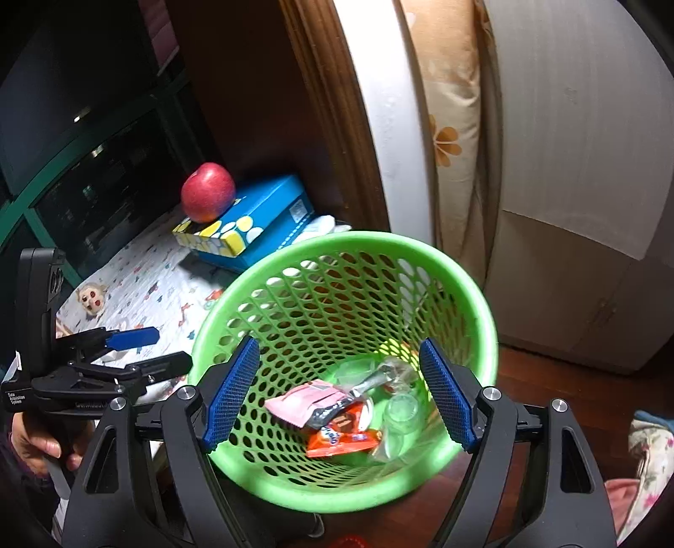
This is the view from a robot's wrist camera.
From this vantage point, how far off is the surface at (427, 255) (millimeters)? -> I'd estimate 235 millimetres.
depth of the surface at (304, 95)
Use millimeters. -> The camera is 269 millimetres from the surface at (304, 95).
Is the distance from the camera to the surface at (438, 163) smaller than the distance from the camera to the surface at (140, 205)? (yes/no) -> yes
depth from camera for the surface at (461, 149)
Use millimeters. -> Looks like 480 millimetres.
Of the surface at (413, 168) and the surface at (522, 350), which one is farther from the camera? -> It would be the surface at (522, 350).
